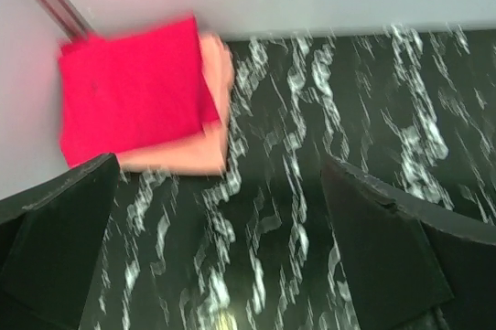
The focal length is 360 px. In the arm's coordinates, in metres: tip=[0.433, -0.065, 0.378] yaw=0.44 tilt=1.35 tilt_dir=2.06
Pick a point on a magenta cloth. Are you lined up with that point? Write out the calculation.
Magenta cloth: pixel (135, 92)
Going straight down, the gripper lands at: (274, 260)
Error right in the picture ≈ -0.193 m
Error up in the picture ≈ 0.235 m
Picture right, in the arm's axes = (cos(yaw), sin(yaw)) = (cos(0.44), sin(0.44)) = (0.905, 0.426)
Picture up, in the arm's axes = (-sin(yaw), cos(yaw)) = (-0.426, 0.905)
Move = error right · picture right + error up · picture up = -0.193 · (0.905, 0.426) + 0.235 · (-0.426, 0.905) = (-0.275, 0.130) m
Target = tip + move = (0.433, -0.065) + (-0.275, 0.130) = (0.158, 0.065) m
Length of the move = √((-0.275)² + 0.130²) = 0.304 m
Lined up (within 0.02 m)? 0.304 ≥ 0.02, so no
